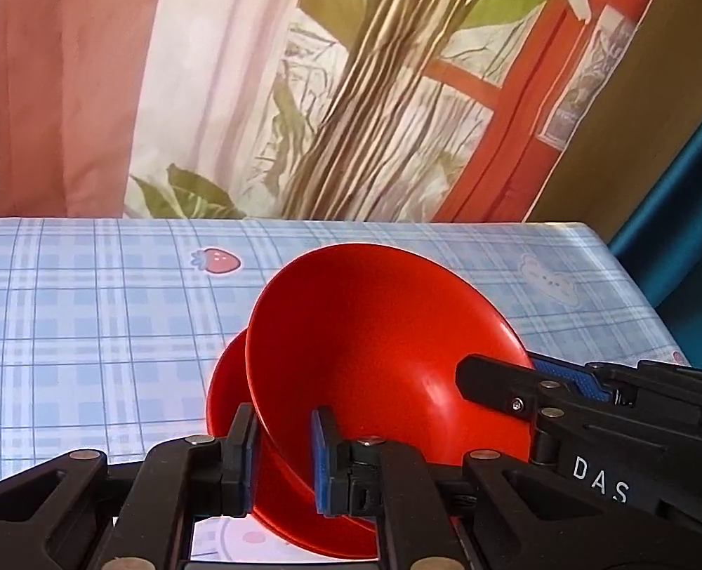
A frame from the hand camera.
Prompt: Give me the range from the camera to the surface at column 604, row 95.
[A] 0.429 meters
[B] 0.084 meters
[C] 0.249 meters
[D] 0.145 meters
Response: [A] 0.429 meters

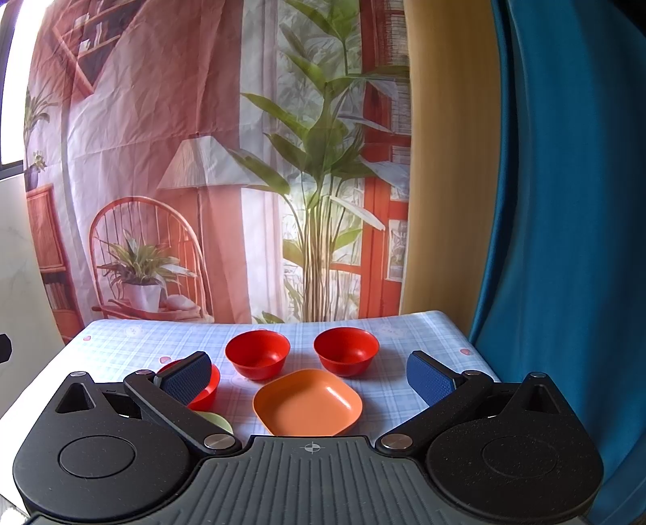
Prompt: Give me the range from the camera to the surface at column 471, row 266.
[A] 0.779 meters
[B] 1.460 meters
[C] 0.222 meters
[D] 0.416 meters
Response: [A] 0.779 meters

